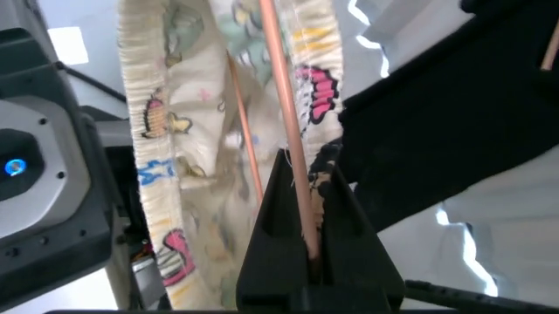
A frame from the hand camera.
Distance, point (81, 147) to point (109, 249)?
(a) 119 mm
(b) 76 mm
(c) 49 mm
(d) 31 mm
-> a
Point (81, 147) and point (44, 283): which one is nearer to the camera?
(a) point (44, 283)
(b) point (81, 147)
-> a
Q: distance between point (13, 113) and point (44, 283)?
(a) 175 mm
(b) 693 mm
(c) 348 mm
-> a
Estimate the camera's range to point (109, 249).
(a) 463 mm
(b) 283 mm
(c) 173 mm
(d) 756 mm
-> b
